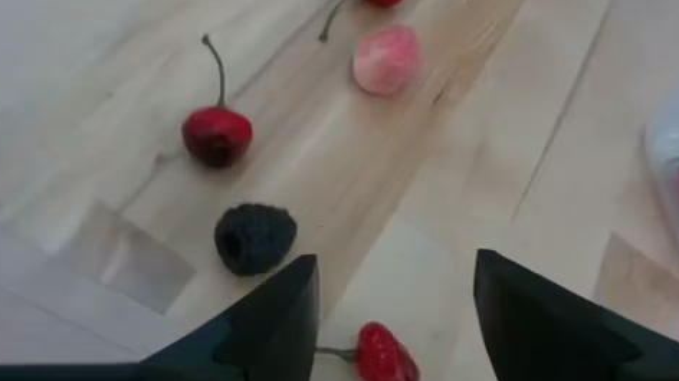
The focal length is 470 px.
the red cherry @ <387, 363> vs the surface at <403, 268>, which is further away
the surface at <403, 268>
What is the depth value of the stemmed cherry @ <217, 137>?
0.16 meters
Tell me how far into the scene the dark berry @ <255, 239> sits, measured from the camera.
0.14 meters
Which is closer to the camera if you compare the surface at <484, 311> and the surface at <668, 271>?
the surface at <484, 311>
